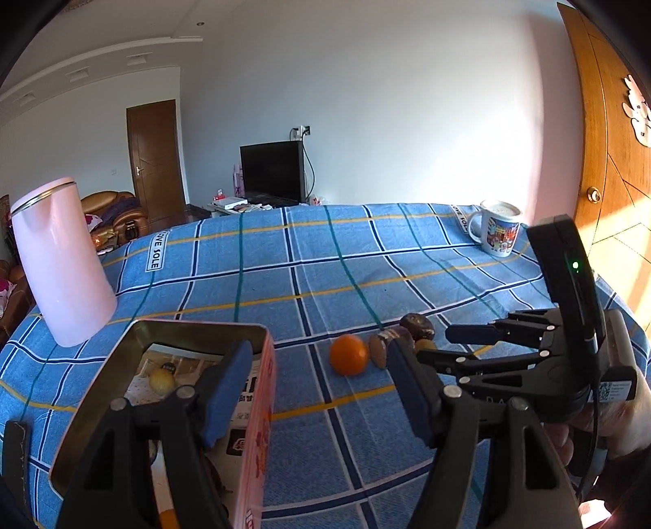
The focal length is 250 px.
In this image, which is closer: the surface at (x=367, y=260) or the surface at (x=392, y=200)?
The surface at (x=367, y=260).

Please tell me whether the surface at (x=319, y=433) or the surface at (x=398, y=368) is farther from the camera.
The surface at (x=319, y=433).

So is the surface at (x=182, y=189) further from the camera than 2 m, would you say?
Yes.

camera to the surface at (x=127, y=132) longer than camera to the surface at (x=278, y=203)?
Yes.

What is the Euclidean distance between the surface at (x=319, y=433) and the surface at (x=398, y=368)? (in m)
0.10 m.

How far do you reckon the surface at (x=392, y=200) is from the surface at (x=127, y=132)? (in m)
4.03 m.

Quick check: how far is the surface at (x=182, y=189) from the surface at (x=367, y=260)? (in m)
4.37 m.

